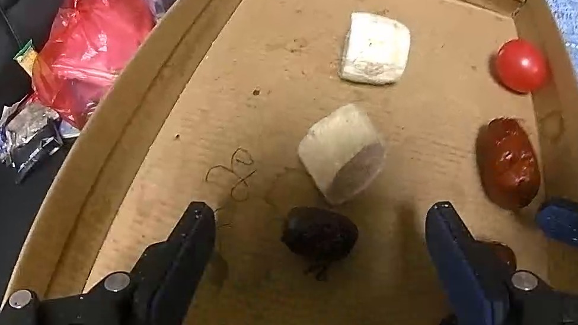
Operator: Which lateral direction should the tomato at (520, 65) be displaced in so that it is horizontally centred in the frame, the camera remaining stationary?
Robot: left
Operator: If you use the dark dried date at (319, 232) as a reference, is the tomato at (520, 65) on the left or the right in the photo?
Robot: right
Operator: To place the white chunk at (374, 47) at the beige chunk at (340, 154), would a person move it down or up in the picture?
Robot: down
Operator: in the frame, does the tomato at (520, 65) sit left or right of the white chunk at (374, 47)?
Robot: right
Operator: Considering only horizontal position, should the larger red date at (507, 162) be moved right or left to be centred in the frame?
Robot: left
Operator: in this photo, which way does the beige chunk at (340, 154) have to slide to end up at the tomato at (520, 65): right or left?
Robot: right
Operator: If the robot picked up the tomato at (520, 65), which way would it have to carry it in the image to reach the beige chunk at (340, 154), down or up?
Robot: down
